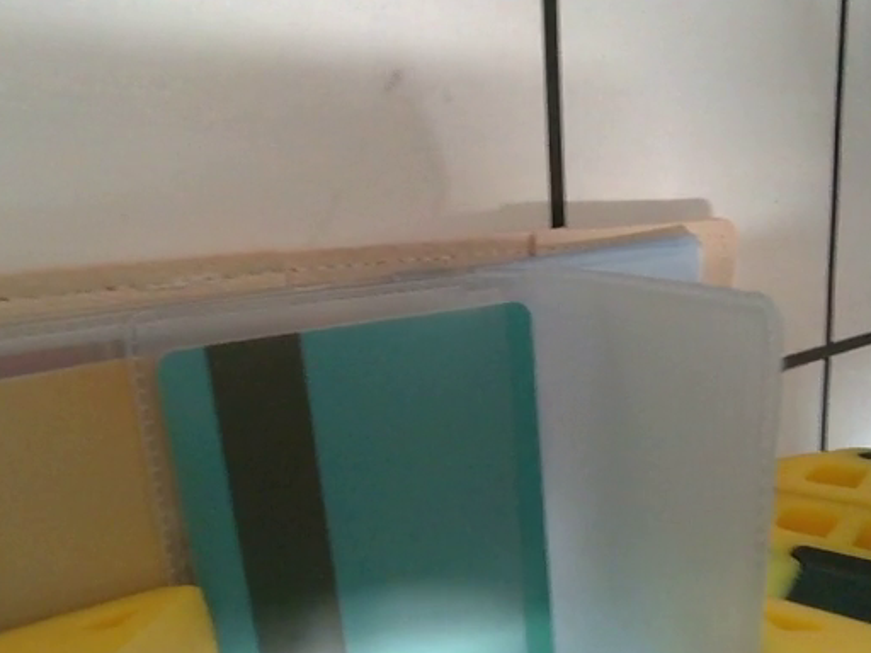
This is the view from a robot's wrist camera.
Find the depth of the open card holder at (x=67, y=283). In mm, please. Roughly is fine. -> 83
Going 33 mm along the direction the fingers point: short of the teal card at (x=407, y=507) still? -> No
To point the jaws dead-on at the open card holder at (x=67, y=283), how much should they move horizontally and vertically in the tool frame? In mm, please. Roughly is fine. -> 47 to the left; 45 up
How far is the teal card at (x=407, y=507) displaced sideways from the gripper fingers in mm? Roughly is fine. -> 6 to the left
